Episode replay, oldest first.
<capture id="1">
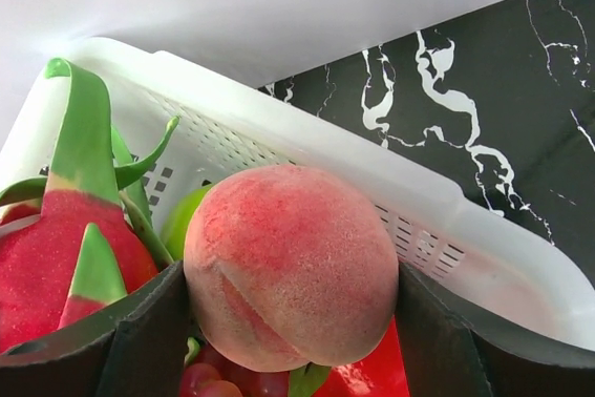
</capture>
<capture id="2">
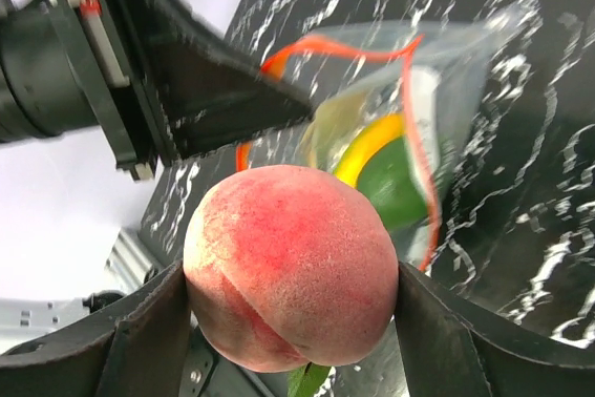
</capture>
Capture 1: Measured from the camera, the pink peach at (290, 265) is 11.3 cm away.
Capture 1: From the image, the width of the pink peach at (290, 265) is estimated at 6.5 cm.
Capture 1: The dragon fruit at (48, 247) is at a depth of 14.2 cm.
